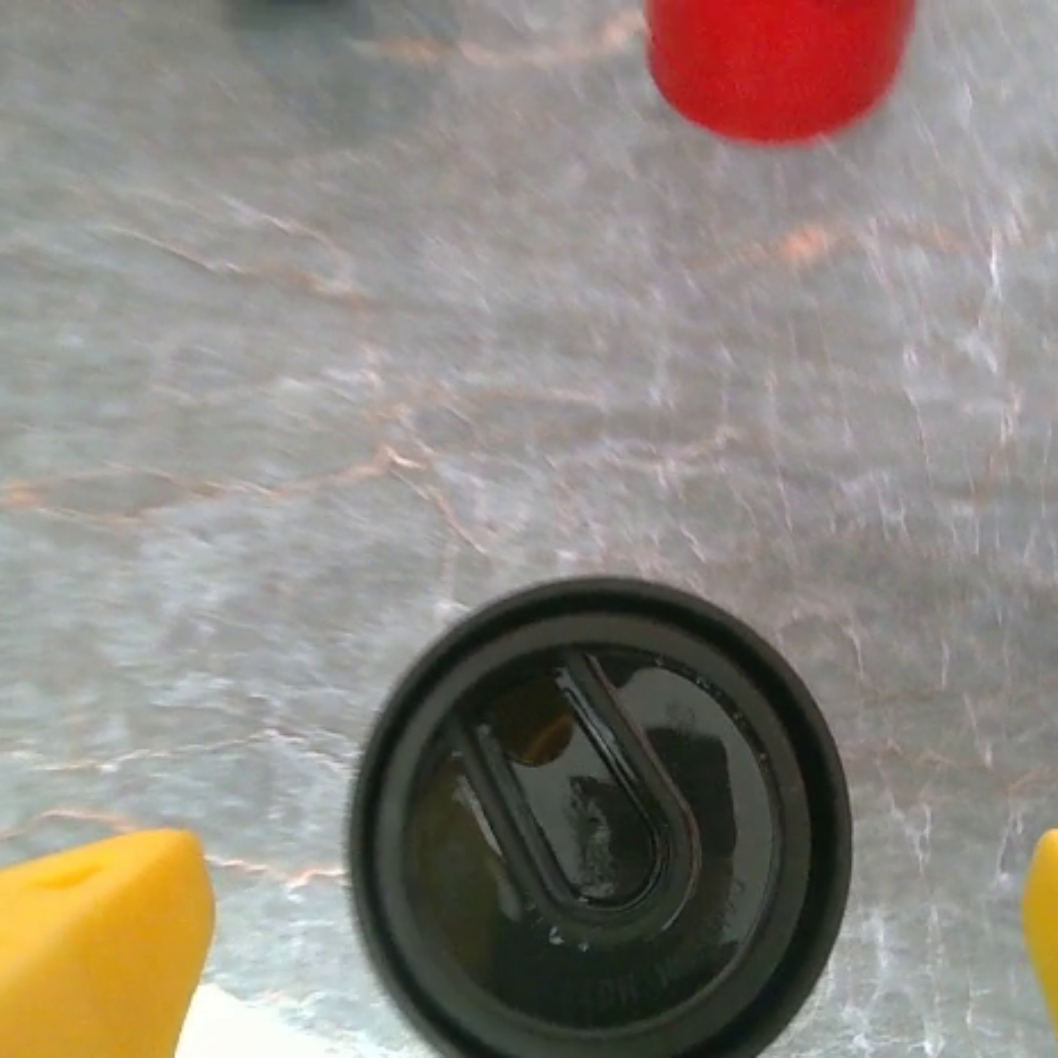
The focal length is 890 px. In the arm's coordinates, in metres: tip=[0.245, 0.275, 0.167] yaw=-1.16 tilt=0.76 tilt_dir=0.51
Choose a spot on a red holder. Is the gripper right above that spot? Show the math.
Red holder: at (754, 69)
Where the gripper would land: (672, 839)
Offset right in the picture ≈ 0.032 m
Offset up in the picture ≈ 0.228 m
Picture right, in the arm's axes = (cos(yaw), sin(yaw)) = (cos(-1.16), sin(-1.16)) = (0.399, -0.917)
Picture up, in the arm's axes = (-sin(yaw), cos(yaw)) = (0.917, 0.399)
Move = offset right * picture right + offset up * picture up = 0.032 * (0.399, -0.917) + 0.228 * (0.917, 0.399) = (0.222, 0.062) m
Target = tip + move = (0.245, 0.275) + (0.222, 0.062) = (0.467, 0.337) m
Length of the move = sqrt(0.222^2 + 0.062^2) = 0.230 m
Lined up (within 0.02 m)? 0.230 >= 0.02, so no
